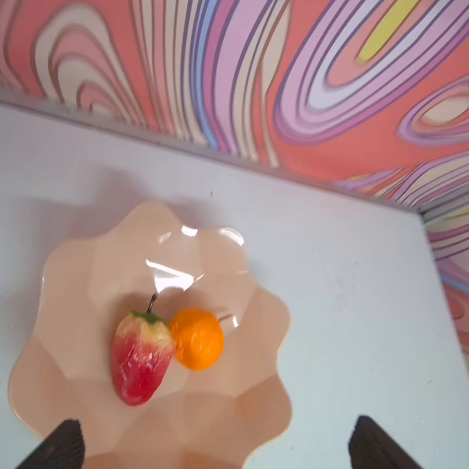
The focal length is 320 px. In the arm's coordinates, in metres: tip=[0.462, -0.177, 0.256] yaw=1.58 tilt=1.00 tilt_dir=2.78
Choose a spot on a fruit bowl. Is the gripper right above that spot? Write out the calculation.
Fruit bowl: at (169, 450)
Spot straight below the gripper: (72, 429)
Offset right in the picture ≈ 0.081 m
Offset up in the picture ≈ -0.018 m
Picture right, in the arm's axes = (cos(yaw), sin(yaw)) = (cos(1.58), sin(1.58)) = (-0.009, 1.000)
Picture up, in the arm's axes = (-sin(yaw), cos(yaw)) = (-1.000, -0.009)
Move = offset right × picture right + offset up × picture up = 0.081 × (-0.009, 1.000) + (-0.018) × (-1.000, -0.009) = (0.017, 0.081) m
New position = tip + move = (0.462, -0.177) + (0.017, 0.081) = (0.479, -0.096) m
Distance to move = √(0.017² + 0.081²) = 0.083 m
Lined up (within 0.02 m)? 0.083 ≥ 0.02, so no
